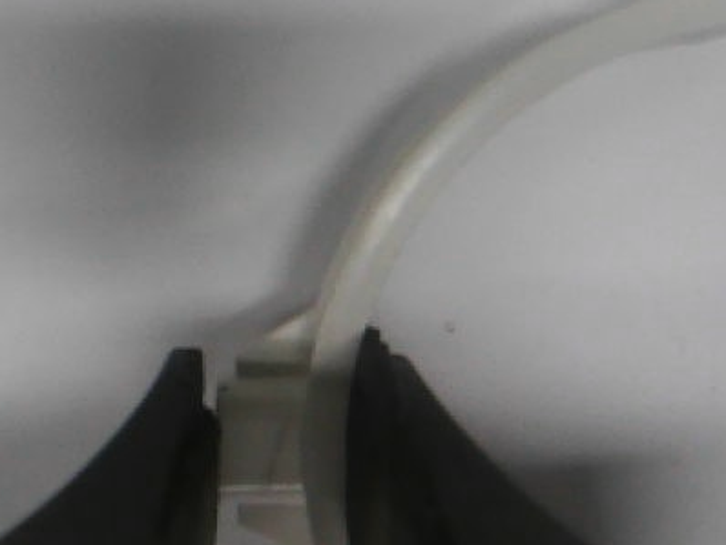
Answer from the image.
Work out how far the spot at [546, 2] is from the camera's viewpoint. It's about 147 millimeters away.
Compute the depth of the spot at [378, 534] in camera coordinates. Looks like 109 millimeters.
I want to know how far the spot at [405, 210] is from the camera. It's about 130 millimeters away.
